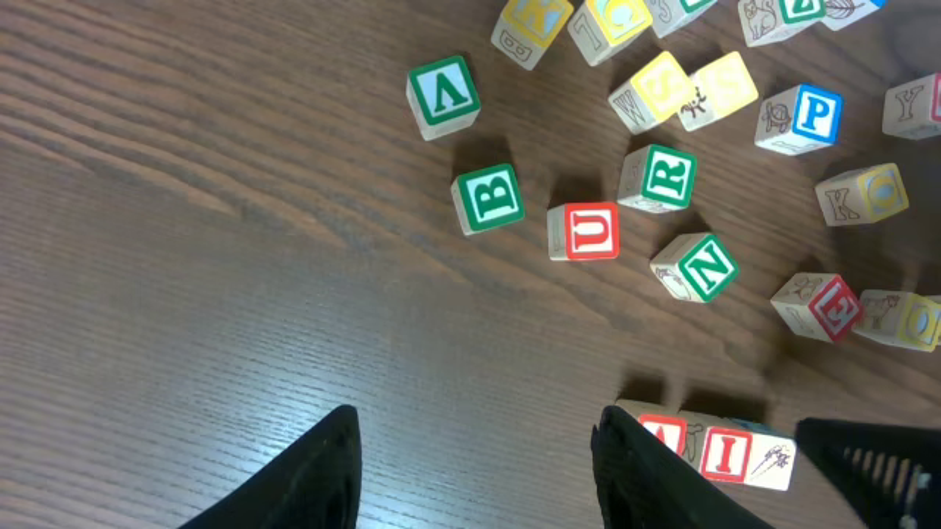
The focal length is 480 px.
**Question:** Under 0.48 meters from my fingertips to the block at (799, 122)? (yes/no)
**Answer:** yes

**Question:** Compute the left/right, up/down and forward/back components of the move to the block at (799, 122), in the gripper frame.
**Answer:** right 0.188 meters; up 0.026 meters; forward 0.213 meters

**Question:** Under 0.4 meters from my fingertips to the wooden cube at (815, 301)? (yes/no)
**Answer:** yes

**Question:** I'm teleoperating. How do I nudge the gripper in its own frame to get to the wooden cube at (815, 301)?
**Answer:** right 0.200 meters; down 0.069 meters; forward 0.169 meters

